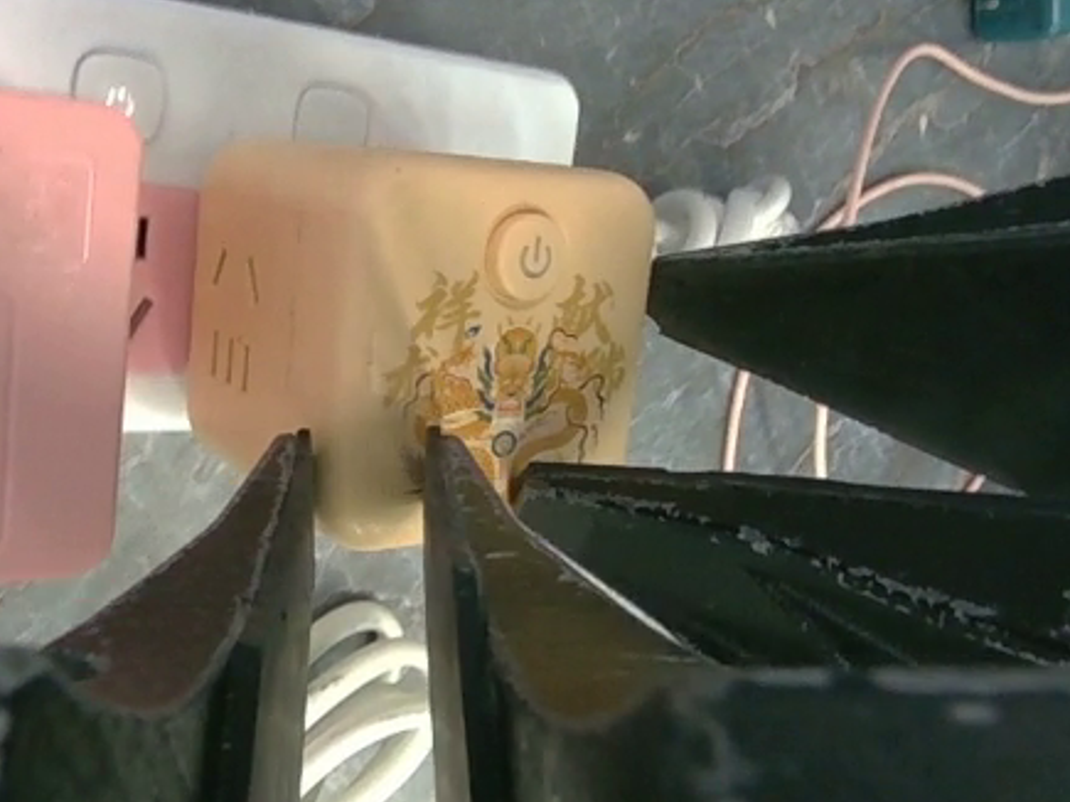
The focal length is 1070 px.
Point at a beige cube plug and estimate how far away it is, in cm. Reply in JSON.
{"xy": [421, 284], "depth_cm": 14.6}
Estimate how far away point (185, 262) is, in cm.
19.3
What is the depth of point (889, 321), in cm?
15.4
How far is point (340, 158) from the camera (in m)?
0.151
